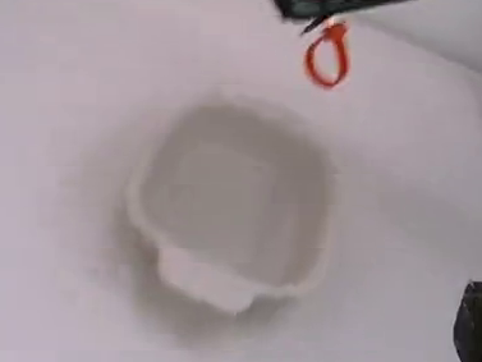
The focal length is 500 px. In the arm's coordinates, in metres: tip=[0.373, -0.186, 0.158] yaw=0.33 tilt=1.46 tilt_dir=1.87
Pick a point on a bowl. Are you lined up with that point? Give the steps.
Bowl: pixel (232, 201)
Where the gripper would land if it went straight down: below the picture
Gap right in the picture ≈ 0.063 m
Gap up in the picture ≈ 0.249 m
Picture right, in the arm's axes = (cos(yaw), sin(yaw)) = (cos(0.33), sin(0.33)) = (0.946, 0.324)
Picture up, in the arm's axes = (-sin(yaw), cos(yaw)) = (-0.324, 0.946)
Move = gap right × picture right + gap up × picture up = 0.063 × (0.946, 0.324) + 0.249 × (-0.324, 0.946) = (-0.021, 0.256) m
New position = tip + move = (0.373, -0.186) + (-0.021, 0.256) = (0.352, 0.070) m
Distance to move = √((-0.021)² + 0.256²) = 0.257 m
Lined up (within 0.02 m)? 0.257 ≥ 0.02, so no
